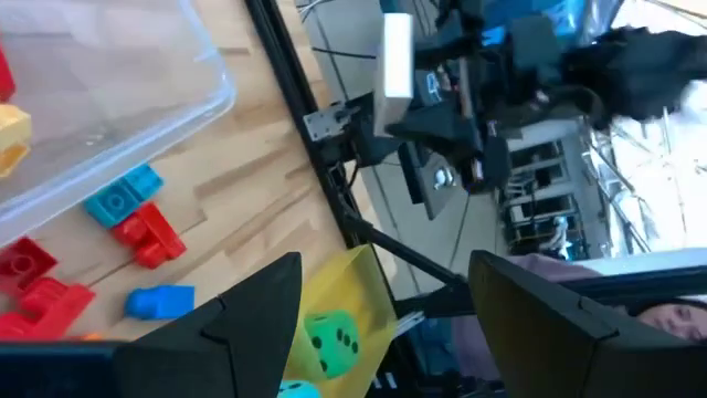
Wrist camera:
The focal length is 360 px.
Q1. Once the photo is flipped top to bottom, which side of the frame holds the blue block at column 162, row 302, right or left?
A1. left

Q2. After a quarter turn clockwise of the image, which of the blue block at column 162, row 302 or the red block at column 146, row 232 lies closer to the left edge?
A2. the blue block

